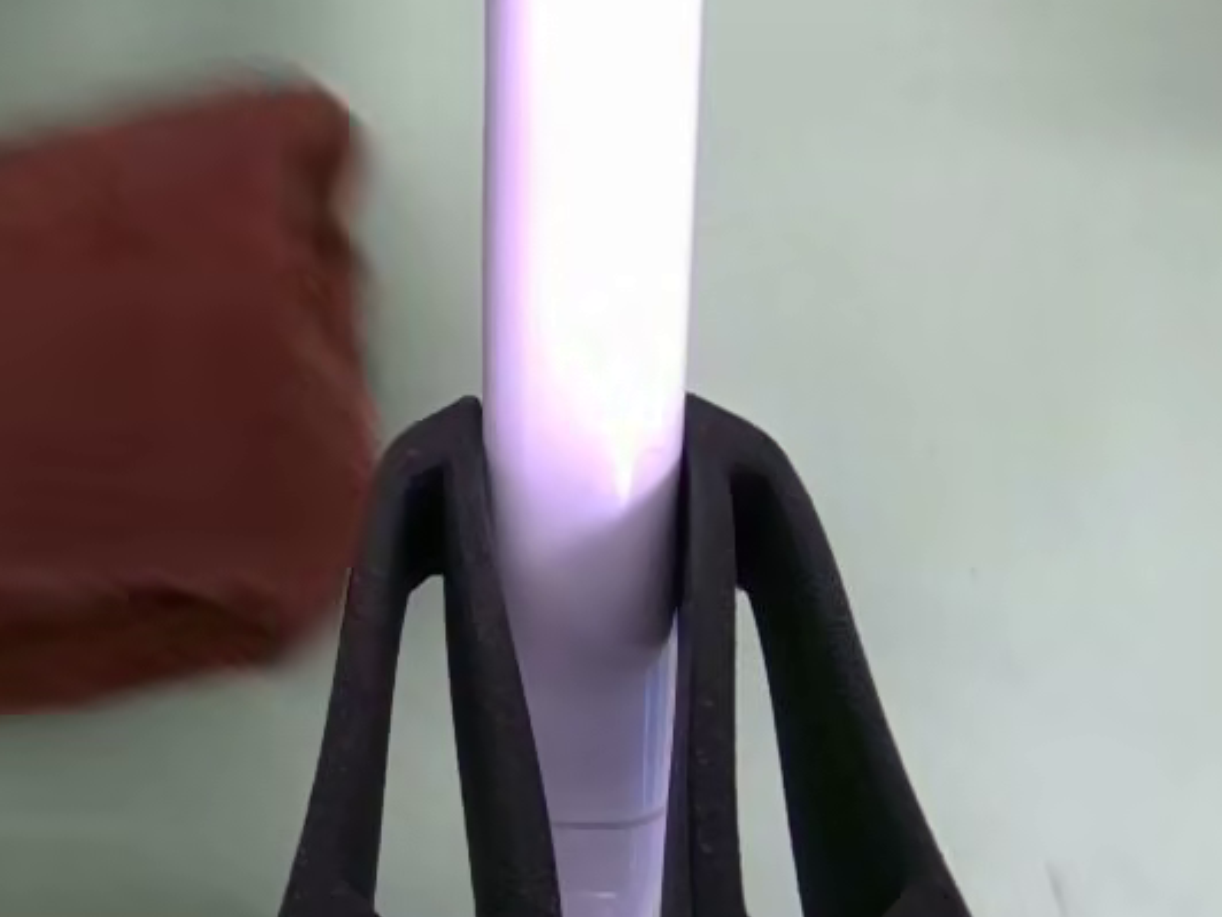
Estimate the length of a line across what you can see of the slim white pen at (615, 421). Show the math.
Actual size ≈ 1.5 cm
Edge pixels: (489, 418), (684, 423)
Apparent size = √((684 − 489)² + (423 − 418)²) = 195 px
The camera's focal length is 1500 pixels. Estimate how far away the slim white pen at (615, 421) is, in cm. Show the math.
Depth = focal length × actual size / apparent size = 1500 × 1.5 / 195 = 11.5 cm
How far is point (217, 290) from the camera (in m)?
0.168
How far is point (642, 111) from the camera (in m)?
0.104
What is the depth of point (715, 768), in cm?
8.8
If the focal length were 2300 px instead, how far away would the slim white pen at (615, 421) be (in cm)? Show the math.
Depth = focal length × actual size / apparent size = 2300 × 1.5 / 195 = 17.7 cm
